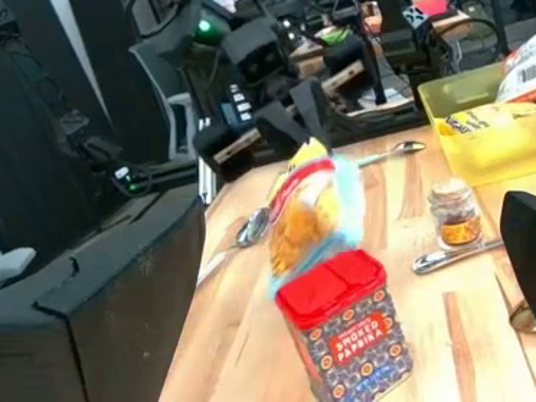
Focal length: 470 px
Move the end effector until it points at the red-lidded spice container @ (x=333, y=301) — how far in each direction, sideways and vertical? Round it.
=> Left by 0 in, down by 5 in
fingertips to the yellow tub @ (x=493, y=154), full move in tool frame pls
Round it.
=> Right by 7 in, down by 5 in, forward by 14 in
